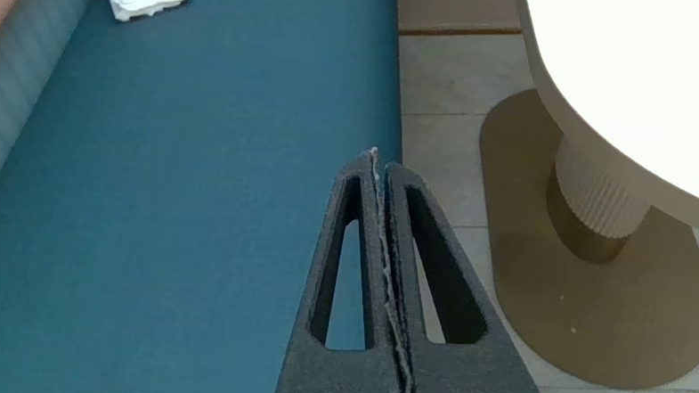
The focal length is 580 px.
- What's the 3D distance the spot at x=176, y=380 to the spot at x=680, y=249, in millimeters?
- About 1018 millimeters
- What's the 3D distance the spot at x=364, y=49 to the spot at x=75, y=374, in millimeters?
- About 553 millimeters
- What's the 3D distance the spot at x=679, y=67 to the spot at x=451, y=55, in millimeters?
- About 1323 millimeters
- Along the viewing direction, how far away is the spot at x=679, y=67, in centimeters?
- About 35.8 centimeters
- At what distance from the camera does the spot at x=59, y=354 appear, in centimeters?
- About 56.3 centimeters
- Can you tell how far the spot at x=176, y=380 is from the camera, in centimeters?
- About 54.1 centimeters
